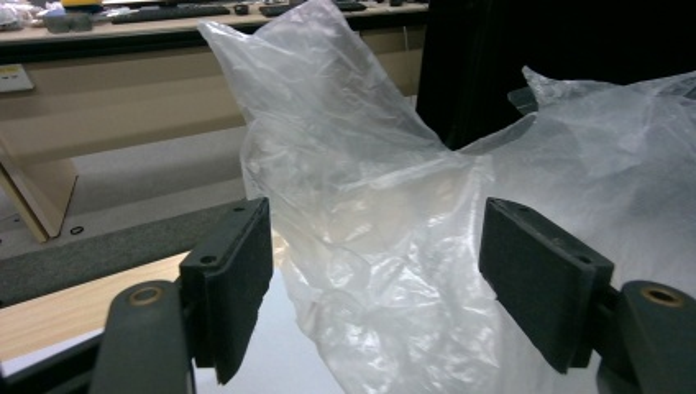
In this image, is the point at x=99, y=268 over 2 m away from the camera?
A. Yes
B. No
B.

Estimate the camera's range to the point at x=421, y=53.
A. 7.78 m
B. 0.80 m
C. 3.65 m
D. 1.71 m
D.

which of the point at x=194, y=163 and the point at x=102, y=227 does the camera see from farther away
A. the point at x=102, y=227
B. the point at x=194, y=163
B.

